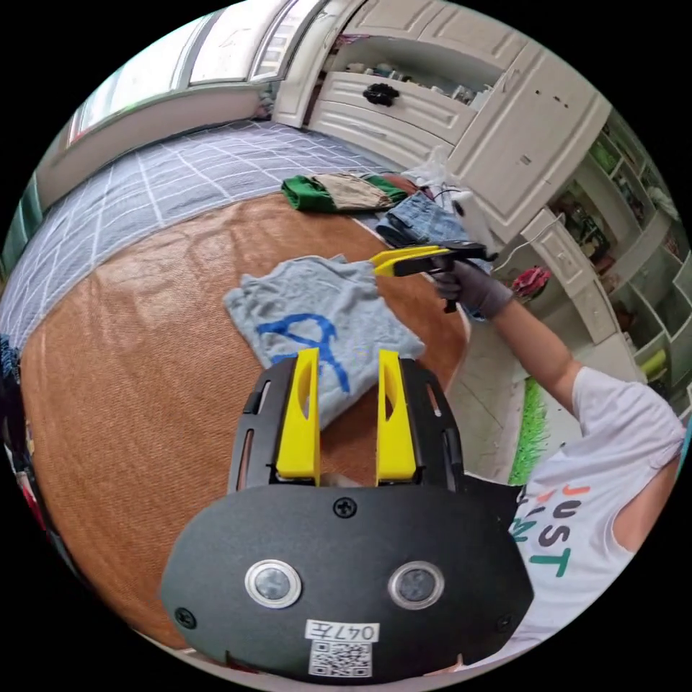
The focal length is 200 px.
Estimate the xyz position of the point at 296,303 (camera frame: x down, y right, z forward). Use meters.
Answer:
(-0.131, -0.135, 0.522)

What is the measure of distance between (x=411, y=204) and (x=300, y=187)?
570 millimetres

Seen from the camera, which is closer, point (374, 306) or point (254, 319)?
point (254, 319)

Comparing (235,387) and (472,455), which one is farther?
(472,455)

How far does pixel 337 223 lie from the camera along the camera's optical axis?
769mm

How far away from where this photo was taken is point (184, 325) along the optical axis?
1.290ft

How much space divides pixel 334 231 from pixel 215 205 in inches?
21.03

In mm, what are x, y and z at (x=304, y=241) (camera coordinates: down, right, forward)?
(-393, -152, 649)

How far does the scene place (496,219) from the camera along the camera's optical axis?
1.237 m

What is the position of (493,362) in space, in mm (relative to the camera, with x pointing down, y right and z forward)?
(130, 1910, 2262)

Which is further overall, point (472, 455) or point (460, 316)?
point (472, 455)

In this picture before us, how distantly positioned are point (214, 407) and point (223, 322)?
203 mm

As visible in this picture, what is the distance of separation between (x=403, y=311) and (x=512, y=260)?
1501 millimetres

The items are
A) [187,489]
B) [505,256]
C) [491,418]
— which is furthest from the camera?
[491,418]

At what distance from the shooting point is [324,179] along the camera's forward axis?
804 millimetres

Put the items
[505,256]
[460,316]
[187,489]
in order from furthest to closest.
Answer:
[505,256] → [460,316] → [187,489]

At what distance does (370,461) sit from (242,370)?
34.3 cm

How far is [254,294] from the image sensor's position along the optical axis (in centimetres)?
49.2

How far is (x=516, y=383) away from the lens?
2210mm

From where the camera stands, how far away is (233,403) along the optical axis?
1.202 feet

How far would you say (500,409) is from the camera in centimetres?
198.1

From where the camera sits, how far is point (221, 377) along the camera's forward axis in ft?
1.247

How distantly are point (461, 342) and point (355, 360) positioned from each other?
46.8 cm
